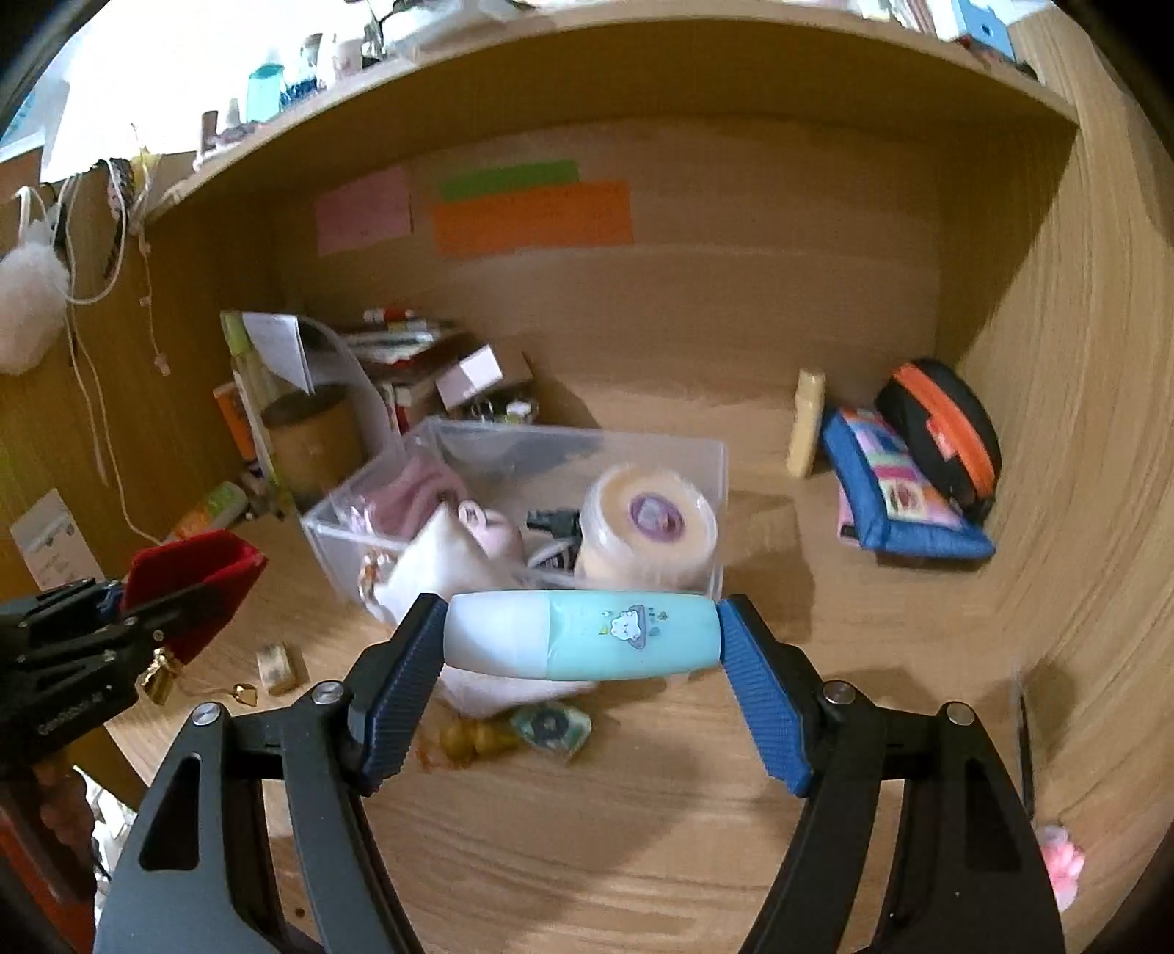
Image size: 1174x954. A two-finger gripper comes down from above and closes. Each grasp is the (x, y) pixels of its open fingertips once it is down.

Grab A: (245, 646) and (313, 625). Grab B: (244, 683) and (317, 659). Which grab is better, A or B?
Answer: B

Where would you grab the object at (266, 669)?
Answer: [[252, 685], [305, 658]]

